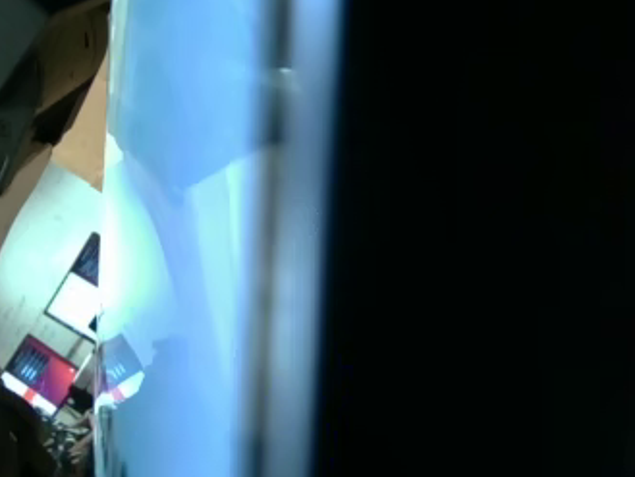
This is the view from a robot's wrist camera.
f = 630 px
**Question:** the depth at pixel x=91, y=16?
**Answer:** approx. 0.217 m

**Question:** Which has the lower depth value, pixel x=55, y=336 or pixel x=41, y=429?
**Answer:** pixel x=41, y=429

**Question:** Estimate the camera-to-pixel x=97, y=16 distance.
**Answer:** approx. 0.222 m

